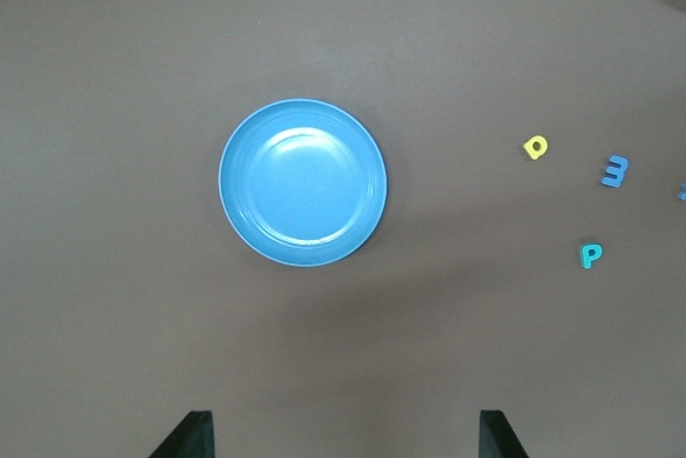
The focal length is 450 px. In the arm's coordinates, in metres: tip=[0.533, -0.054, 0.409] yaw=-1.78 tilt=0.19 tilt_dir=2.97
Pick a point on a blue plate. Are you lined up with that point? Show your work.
Blue plate: at (301, 180)
Where the gripper would land: (365, 211)
Gap right in the image ≈ -0.078 m
Gap up in the image ≈ 0.039 m
Image right, in the arm's axes = (cos(yaw), sin(yaw)) = (cos(-1.78), sin(-1.78)) = (-0.208, -0.978)
Image up, in the arm's axes = (-sin(yaw), cos(yaw)) = (0.978, -0.208)
Move = gap right · image right + gap up · image up = -0.078 · (-0.208, -0.978) + 0.039 · (0.978, -0.208) = (0.054, 0.068) m
Target = tip + move = (0.533, -0.054) + (0.054, 0.068) = (0.587, 0.014) m
Distance to move = √(0.054² + 0.068²) = 0.087 m
Lined up (within 0.02 m)? 0.087 ≥ 0.02, so no
